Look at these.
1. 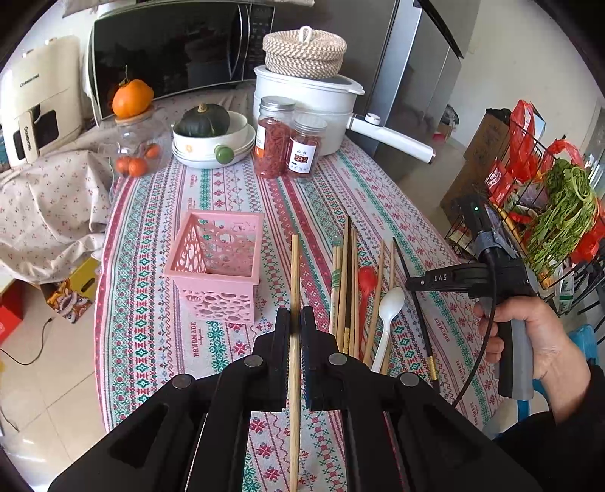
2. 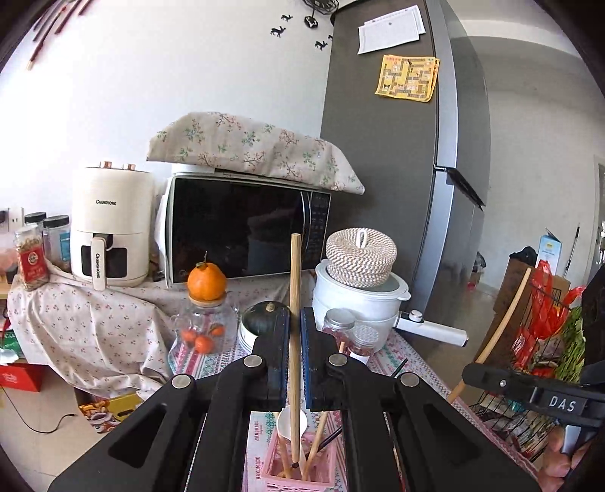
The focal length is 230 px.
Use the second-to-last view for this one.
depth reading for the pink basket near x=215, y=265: 27 cm
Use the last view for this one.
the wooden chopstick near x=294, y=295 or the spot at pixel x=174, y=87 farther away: the spot at pixel x=174, y=87
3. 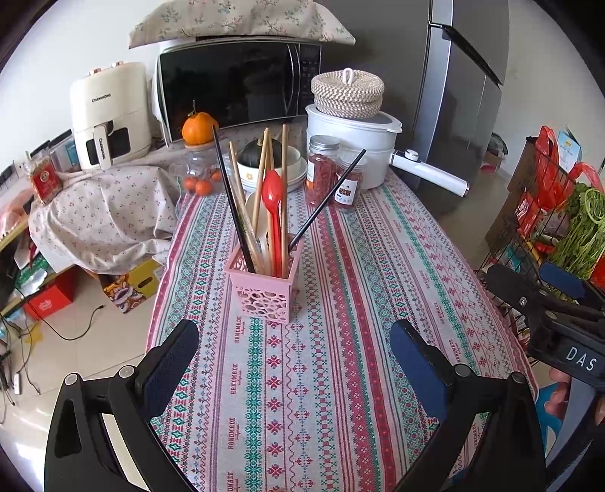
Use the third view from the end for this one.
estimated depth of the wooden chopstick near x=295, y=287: 14 cm
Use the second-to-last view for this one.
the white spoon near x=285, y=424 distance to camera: 21 cm
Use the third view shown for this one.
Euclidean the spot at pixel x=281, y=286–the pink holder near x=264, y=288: 2 cm
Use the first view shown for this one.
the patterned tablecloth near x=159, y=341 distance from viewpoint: 22 cm
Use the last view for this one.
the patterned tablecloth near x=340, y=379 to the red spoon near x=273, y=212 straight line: 22 cm
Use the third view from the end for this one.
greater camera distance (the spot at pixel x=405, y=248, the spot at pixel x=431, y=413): the spot at pixel x=405, y=248
